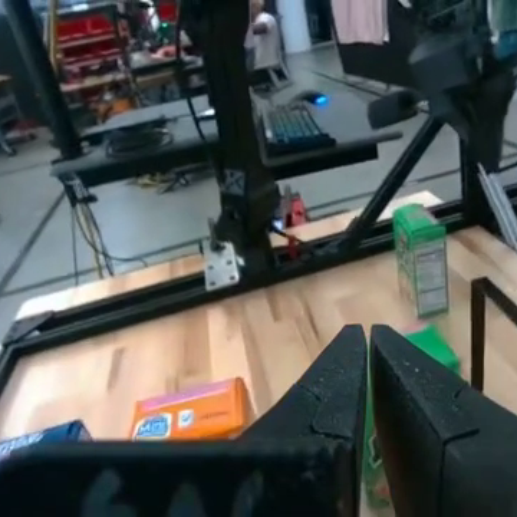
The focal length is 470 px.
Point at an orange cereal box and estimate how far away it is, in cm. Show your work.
Position in the image: (200, 414)
Endpoints: (133, 417), (248, 406)
Apparent size = √((248 - 133)² + (417 - 406)²) = 116 px
Real size ≈ 7.1 cm
Depth = focal length · real size / apparent size = 470 · 7.1 / 116 = 28.8 cm
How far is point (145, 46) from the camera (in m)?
4.165
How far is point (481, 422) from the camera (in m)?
0.062
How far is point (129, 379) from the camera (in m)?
0.577
